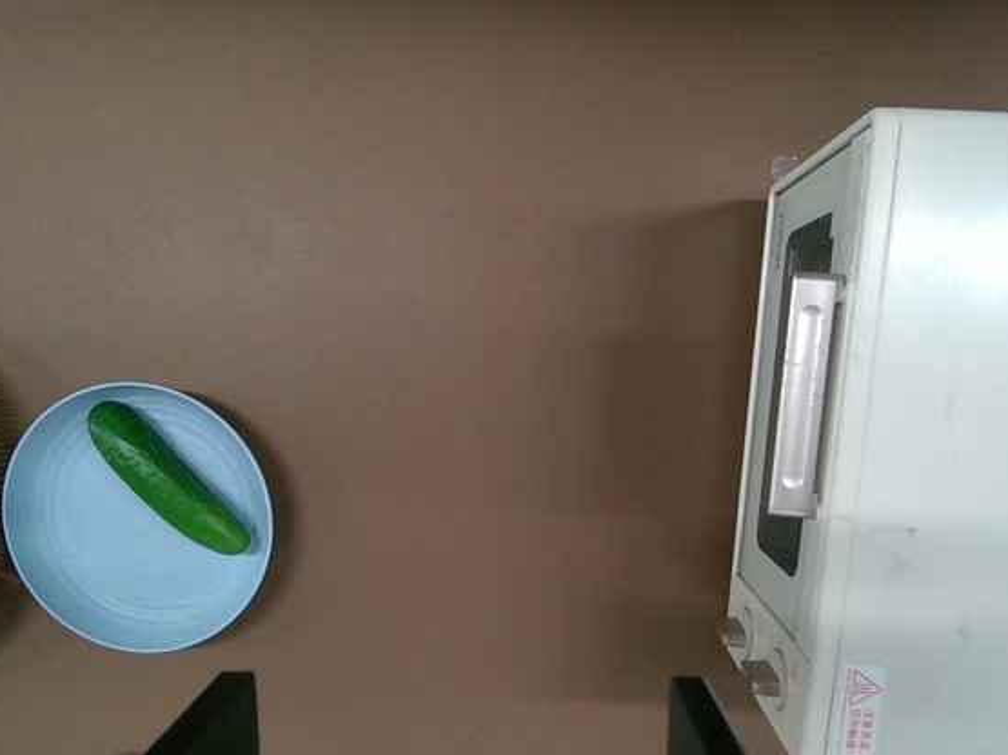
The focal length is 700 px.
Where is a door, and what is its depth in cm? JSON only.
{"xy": [785, 476], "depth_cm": 39.3}
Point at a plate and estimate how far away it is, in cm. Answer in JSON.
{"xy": [95, 563], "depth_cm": 59.1}
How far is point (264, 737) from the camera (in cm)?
61.6
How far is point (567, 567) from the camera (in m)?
0.592
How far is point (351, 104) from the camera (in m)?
0.550
